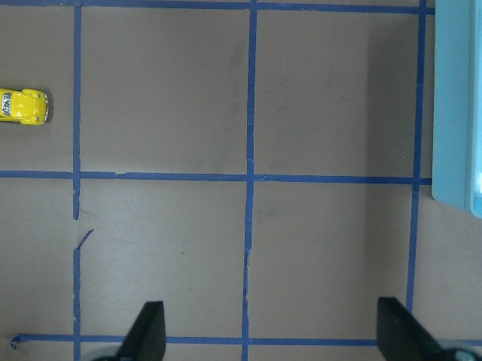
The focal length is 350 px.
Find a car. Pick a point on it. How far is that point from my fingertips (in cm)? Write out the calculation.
Where the fingertips would meet: at (268, 306), depth ≈ 16.0 cm
Car: at (25, 107), depth ≈ 46.2 cm
Ahead = object depth - fingertip depth = 46.2 - 16.0 = 30.2 cm
Right of the fingertips ≈ -29.8 cm
Down from the fingertips ≈ -15.5 cm
Total distance = sqrt(ahead^2 + right^2 + down^2) = sqrt(30.2^2 + (-29.8)^2 + (-15.5)^2) = 45.2 cm
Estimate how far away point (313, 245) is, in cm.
50.6
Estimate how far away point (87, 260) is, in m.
0.505
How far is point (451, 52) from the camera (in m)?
0.445
